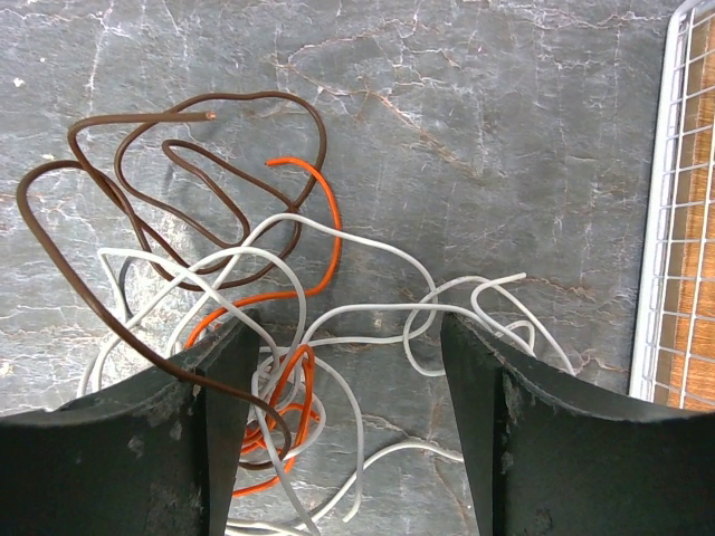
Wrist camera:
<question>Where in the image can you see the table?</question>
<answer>x=503, y=112</answer>
